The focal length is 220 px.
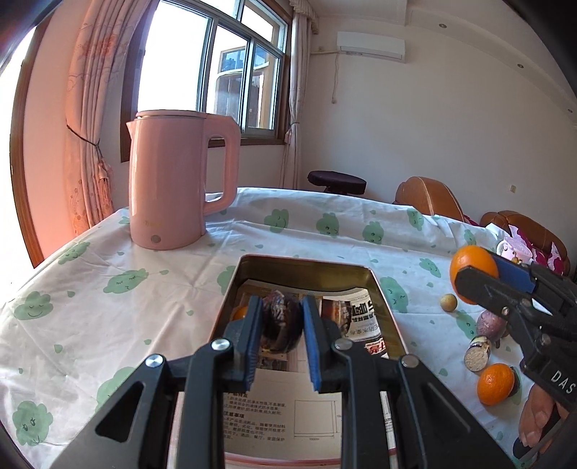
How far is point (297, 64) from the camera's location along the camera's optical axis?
1681 mm

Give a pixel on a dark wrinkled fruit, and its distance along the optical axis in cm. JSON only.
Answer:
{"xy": [281, 325], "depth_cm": 10.5}

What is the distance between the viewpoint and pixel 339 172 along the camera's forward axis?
2.418m

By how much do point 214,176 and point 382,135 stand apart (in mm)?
1872

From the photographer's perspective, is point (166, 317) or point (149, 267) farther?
point (149, 267)

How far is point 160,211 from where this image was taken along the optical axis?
0.293 m

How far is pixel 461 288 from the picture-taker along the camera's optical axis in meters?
0.098

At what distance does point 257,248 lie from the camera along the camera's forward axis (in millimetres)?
347

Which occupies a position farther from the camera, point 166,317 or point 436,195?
point 436,195

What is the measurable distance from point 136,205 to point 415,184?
1766mm

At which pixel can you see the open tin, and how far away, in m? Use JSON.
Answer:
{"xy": [375, 285], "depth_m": 0.216}

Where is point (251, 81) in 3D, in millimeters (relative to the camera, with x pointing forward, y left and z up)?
(1551, 271, 1473)

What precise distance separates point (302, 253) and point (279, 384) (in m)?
0.215

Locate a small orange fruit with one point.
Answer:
(240, 312)

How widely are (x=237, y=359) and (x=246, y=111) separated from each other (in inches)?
75.57

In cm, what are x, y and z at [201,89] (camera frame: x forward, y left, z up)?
(107.8, 51.8, 101.0)

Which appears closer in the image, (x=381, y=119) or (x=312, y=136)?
(x=381, y=119)

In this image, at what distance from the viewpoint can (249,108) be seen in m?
1.586

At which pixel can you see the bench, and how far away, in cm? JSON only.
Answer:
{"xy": [108, 289], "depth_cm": 21.3}

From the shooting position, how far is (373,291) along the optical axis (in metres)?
0.220

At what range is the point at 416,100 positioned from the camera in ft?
5.578

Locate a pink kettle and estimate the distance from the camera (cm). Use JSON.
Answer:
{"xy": [173, 180], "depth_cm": 28.7}
